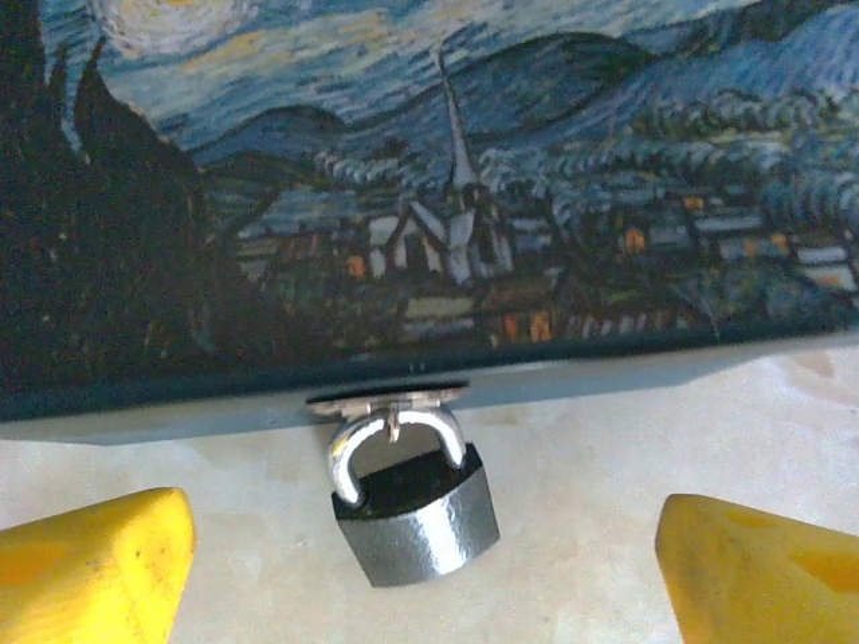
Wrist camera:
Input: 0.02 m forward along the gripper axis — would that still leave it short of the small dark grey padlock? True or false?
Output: false
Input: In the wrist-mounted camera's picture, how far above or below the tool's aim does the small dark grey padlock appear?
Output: 0.008 m down
